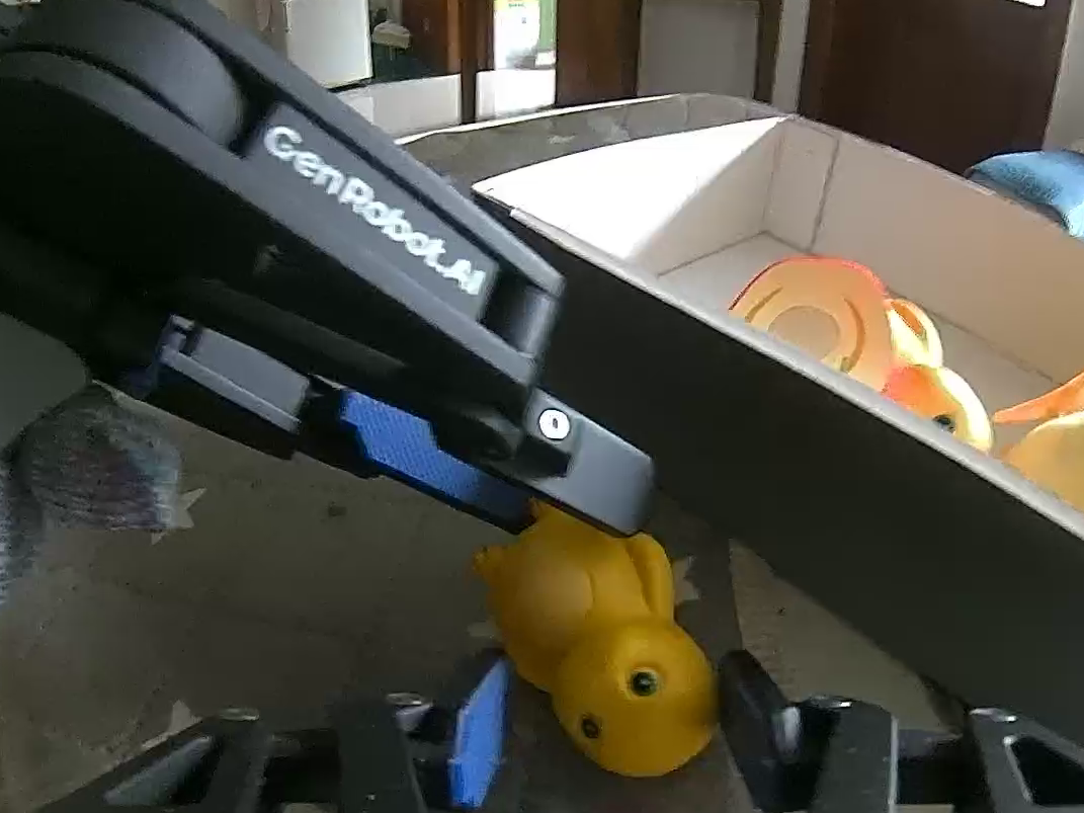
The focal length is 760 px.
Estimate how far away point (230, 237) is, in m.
0.074
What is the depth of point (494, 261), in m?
0.095
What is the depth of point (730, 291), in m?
0.329
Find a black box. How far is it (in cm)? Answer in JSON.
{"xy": [918, 555], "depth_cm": 17.6}
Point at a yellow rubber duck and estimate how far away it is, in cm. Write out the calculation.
Position in the image: (606, 643)
Endpoints: (567, 735), (711, 663)
Apparent span = sqrt((711 - 567)^2 + (735 - 663)^2) = 161 px
Real span ≈ 3.0 cm
Distance from the camera = focal length * real span / apparent span = 760 * 3.0 / 161 = 14.2 cm
